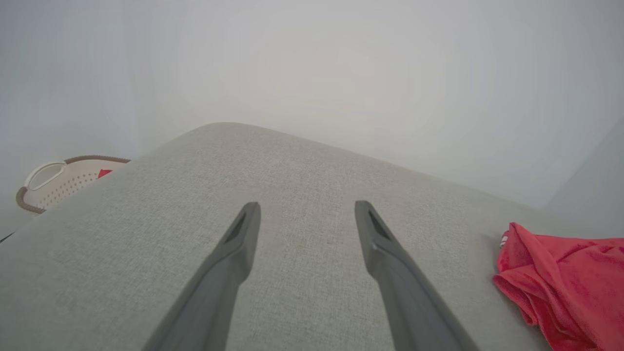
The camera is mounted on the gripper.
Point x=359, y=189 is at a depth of 0.351 metres.
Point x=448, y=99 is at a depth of 0.522 metres.
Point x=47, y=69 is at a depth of 0.530 metres.
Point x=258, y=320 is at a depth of 0.195 metres.
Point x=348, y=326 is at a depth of 0.202 metres.
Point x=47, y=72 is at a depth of 0.532 metres.
